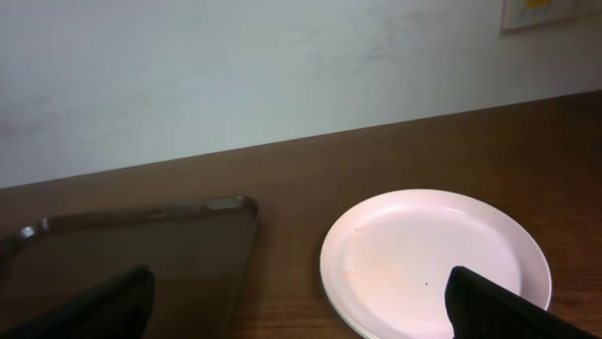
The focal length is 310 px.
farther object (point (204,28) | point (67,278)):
point (204,28)
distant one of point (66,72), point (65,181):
point (65,181)
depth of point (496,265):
27.5 cm
